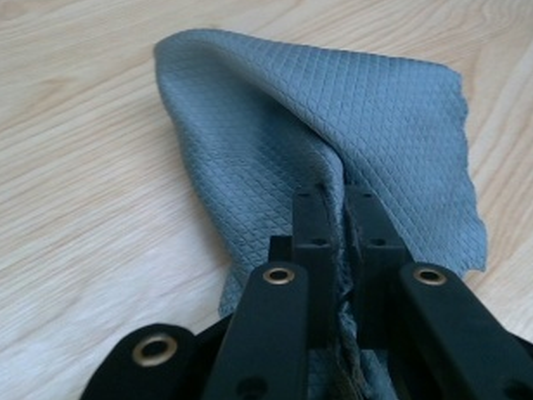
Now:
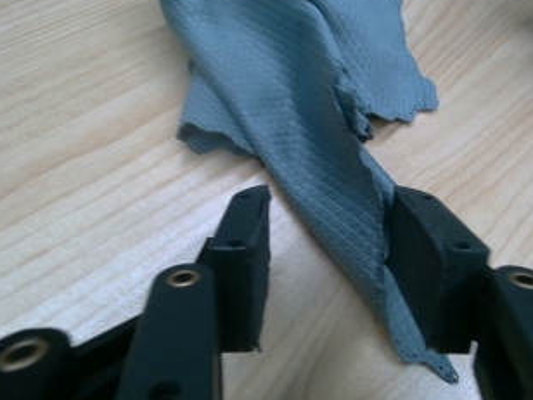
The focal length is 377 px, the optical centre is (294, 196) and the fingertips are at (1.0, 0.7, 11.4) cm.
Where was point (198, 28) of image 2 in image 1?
[329, 163]
